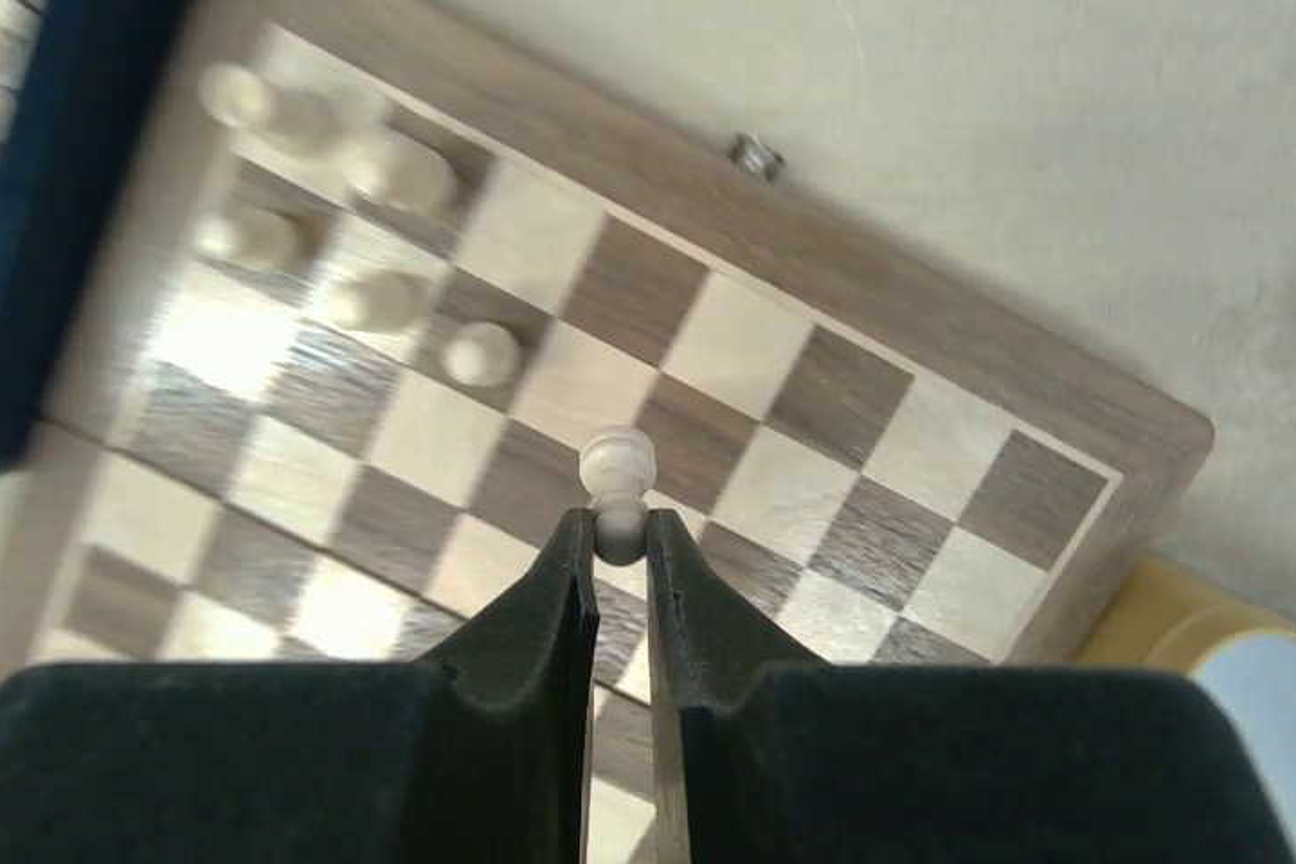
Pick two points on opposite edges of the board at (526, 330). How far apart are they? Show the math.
Actual size ≈ 25.9 cm
Edge pixels: (77, 329), (1049, 333)
Size in the image = √((1049 - 77)² + (333 - 329)²) = 972 px
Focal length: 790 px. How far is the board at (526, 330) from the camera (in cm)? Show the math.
Depth = focal length × actual size / size in the image = 790 × 25.9 / 972 = 21.1 cm
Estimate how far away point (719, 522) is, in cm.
21.6
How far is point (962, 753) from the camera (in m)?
0.032
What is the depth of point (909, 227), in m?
0.223
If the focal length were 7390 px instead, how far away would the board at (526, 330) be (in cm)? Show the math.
Depth = focal length × actual size / size in the image = 7390 × 25.9 / 972 = 196.9 cm
